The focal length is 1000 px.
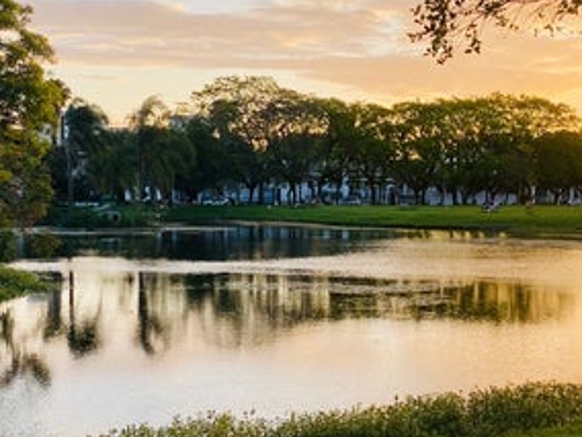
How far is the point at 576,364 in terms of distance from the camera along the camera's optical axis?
3188cm

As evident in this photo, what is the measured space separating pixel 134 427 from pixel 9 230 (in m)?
34.3

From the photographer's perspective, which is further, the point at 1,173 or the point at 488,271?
the point at 488,271

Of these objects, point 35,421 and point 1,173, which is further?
point 1,173

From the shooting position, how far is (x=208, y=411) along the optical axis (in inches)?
1052

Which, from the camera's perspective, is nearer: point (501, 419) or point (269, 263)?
point (501, 419)

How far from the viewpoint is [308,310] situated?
46.4 metres

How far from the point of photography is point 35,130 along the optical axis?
53.4m

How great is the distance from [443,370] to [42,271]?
41.8m

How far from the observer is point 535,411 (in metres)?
23.7

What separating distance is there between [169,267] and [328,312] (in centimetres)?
2688

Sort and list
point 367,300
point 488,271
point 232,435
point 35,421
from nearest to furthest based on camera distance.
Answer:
point 232,435, point 35,421, point 367,300, point 488,271

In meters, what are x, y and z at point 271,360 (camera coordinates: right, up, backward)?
(-0.65, -4.84, -34.22)

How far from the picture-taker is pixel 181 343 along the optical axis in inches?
1502

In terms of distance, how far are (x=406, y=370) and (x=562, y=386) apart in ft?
20.9

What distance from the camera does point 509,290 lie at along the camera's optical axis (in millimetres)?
53141

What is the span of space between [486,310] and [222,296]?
1461cm

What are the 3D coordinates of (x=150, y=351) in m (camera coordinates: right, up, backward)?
(-5.08, -4.85, -36.61)

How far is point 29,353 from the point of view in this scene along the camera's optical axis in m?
36.4

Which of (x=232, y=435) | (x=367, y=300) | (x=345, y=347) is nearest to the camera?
(x=232, y=435)

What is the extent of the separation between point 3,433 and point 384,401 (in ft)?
32.5

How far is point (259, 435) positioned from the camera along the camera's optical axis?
2240 cm

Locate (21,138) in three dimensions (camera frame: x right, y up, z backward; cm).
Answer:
(-1384, 410, -5243)
